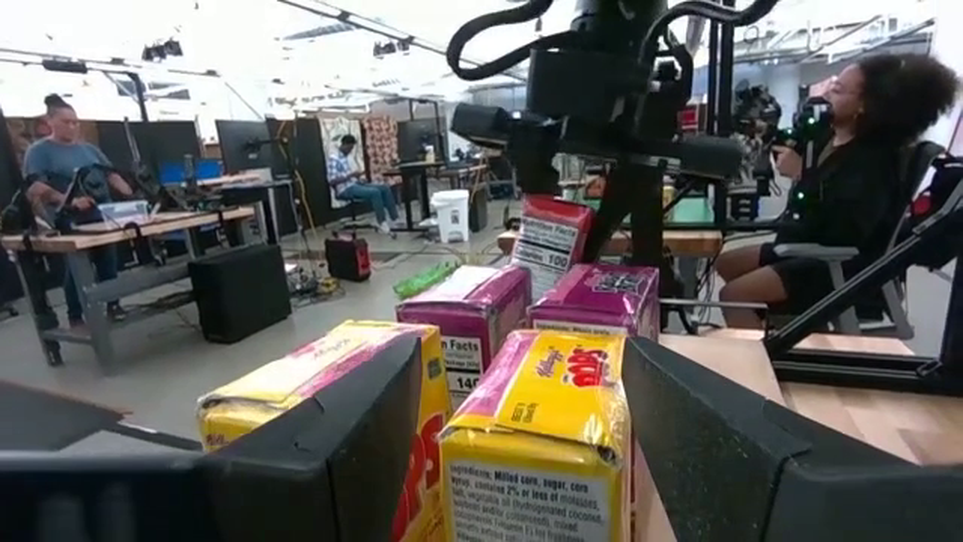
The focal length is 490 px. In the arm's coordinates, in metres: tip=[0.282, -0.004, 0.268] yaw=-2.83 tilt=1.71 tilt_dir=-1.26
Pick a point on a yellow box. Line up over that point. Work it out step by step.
Yellow box: pixel (536, 468)
Going straight down, the gripper lands at: (532, 427)
Offset right in the image: about 0.000 m
Offset up in the image: about -0.005 m
Image right, in the arm's axes = (cos(yaw), sin(yaw)) = (cos(-2.83), sin(-2.83)) = (-0.952, -0.307)
Image up, in the arm's axes = (-sin(yaw), cos(yaw)) = (0.307, -0.952)
Move = offset right * image right + offset up * image up = 0.000 * (-0.952, -0.307) + (-0.005) * (0.307, -0.952) = (-0.002, 0.005) m
Target = tip + move = (0.282, -0.004) + (-0.002, 0.005) = (0.280, 0.001) m
Length of the move = sqrt((-0.002)^2 + 0.005^2) = 0.005 m
Lined up to begin with (within 0.02 m)? 0.005 < 0.02, so yes
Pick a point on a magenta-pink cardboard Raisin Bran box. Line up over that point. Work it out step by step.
Magenta-pink cardboard Raisin Bran box: pixel (476, 306)
Going straight down, the gripper lands at: (532, 427)
Offset right in the image: about -0.016 m
Offset up in the image: about 0.120 m
Image right, in the arm's axes = (cos(yaw), sin(yaw)) = (cos(-2.83), sin(-2.83)) = (-0.952, -0.307)
Image up, in the arm's axes = (-sin(yaw), cos(yaw)) = (0.307, -0.952)
Move = offset right * image right + offset up * image up = -0.016 * (-0.952, -0.307) + 0.120 * (0.307, -0.952) = (0.052, -0.109) m
Target = tip + move = (0.282, -0.004) + (0.052, -0.109) = (0.334, -0.113) m
Length of the move = sqrt(0.052^2 + (-0.109)^2) = 0.121 m
Lined up to begin with (within 0.02 m)? 0.121 >= 0.02, so no
